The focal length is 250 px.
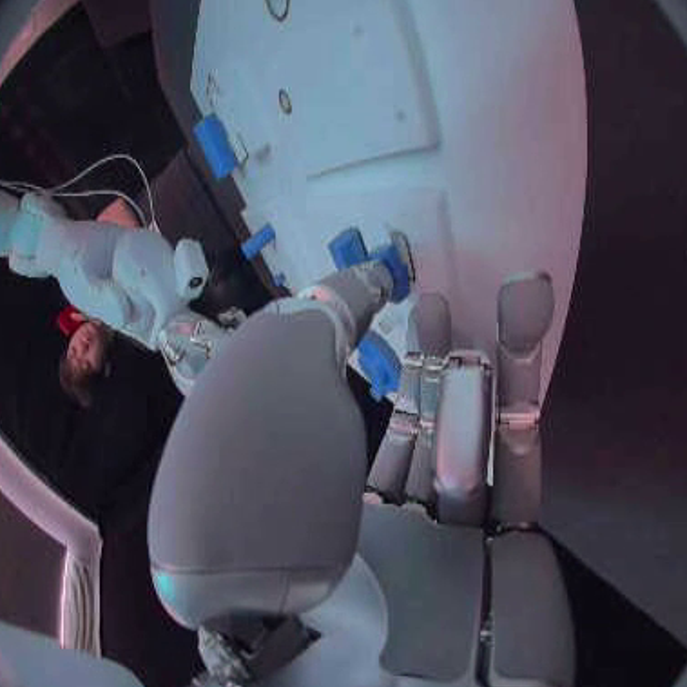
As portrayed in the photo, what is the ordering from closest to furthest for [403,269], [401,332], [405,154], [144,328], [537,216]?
1. [537,216]
2. [405,154]
3. [403,269]
4. [401,332]
5. [144,328]

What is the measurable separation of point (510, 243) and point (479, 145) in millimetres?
33

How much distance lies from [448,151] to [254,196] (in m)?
0.243

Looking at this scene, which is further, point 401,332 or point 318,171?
point 401,332

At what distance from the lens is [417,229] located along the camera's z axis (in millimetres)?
114

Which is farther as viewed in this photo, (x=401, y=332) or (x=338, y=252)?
(x=401, y=332)

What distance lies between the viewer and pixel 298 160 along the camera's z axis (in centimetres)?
15.2

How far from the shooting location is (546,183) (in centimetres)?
5.9

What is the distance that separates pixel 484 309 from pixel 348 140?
9.5 cm

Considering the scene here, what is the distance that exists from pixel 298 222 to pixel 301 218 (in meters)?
0.011

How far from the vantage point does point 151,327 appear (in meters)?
0.268

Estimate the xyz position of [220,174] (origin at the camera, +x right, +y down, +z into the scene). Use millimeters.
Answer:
(-140, -154, 236)

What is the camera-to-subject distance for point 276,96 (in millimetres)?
123

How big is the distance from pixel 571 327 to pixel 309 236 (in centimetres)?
19.2

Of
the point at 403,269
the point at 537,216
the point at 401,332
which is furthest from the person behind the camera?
the point at 401,332

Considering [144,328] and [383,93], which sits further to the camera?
[144,328]

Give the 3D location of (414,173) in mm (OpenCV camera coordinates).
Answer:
(31, -62, 98)

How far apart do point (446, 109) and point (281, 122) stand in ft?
0.371

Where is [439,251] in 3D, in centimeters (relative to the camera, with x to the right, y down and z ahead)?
(4.6, -3.7, 11.2)

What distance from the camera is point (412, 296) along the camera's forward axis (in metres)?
0.147

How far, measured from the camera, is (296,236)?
22.4 cm

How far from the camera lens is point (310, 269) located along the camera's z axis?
239 millimetres

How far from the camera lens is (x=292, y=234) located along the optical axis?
0.227 metres
